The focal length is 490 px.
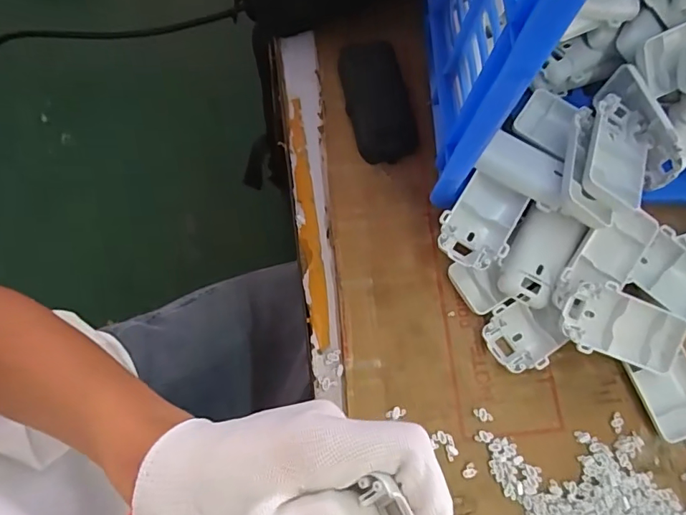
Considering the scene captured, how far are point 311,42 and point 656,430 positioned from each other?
0.42 m

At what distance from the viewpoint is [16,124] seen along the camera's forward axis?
90.4 centimetres

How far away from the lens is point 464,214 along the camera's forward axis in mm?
366

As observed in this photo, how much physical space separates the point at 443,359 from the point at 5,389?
0.954ft

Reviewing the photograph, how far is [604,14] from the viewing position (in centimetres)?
36.6

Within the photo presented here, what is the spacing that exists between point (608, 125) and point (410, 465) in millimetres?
318

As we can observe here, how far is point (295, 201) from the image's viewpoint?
1.344 feet

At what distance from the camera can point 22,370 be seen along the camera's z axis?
273 millimetres

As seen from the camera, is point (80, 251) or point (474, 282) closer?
point (474, 282)

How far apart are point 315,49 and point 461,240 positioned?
225mm

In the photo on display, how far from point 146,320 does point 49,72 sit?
0.58 meters

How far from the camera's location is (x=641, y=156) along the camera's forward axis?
363mm

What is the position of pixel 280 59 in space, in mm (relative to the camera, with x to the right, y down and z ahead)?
(-57, -180, 445)

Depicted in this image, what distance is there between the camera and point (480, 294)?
0.38 meters

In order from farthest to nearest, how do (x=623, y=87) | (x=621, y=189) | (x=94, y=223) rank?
(x=94, y=223) → (x=623, y=87) → (x=621, y=189)

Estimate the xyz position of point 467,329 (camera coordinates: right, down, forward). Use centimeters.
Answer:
(9.8, 5.6, 38.1)

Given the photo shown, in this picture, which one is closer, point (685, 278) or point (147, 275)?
point (685, 278)

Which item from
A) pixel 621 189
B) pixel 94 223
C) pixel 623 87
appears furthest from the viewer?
pixel 94 223

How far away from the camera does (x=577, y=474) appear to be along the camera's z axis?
0.35 meters

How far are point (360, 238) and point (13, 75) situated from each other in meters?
0.79

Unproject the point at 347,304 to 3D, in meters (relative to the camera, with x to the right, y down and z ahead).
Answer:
(0.003, 0.036, 0.378)

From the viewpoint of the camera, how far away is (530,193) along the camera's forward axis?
367 mm

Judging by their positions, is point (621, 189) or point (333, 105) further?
point (333, 105)
